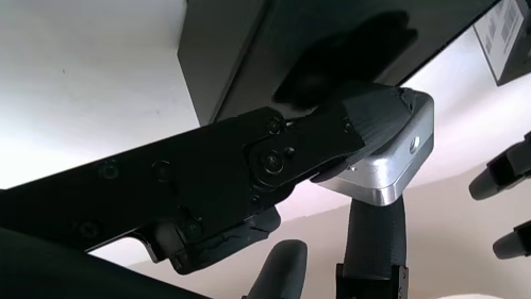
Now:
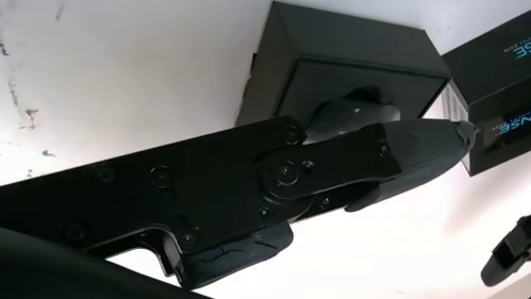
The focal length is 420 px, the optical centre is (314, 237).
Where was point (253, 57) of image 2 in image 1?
out of view
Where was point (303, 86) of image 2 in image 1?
[289, 26]
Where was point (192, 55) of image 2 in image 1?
out of view
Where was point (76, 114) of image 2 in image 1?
out of view
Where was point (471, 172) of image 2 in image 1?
[500, 82]
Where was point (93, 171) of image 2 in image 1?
on the gripper
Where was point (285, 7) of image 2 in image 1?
out of view
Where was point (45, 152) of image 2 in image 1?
out of view
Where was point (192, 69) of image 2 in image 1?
out of view
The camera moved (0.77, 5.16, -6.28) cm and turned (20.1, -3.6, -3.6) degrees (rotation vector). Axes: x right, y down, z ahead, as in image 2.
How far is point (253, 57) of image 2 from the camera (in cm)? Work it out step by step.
Match in image 1: out of view, so can't triangulate
Depth by eye ≈ 20.9 cm
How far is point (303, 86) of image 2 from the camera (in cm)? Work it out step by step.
Match in image 1: (289, 26)
Lens distortion: small
Corrected for the turn = (289, 26) rotated by (-20.1, 3.6, 3.6) degrees = (324, 188)
Disparity in y = 188 − 86 = 102 px
Pixels from centre = 188 − 237 = -49 px
Depth = (focal length × move down − pixels from centre × move ahead) / disparity = (420 × 5.16 − (-49) × (-6.28)) / 102 = (2167.2 − 307.72) / 102 = 1859.48 / 102 = 18.2 cm
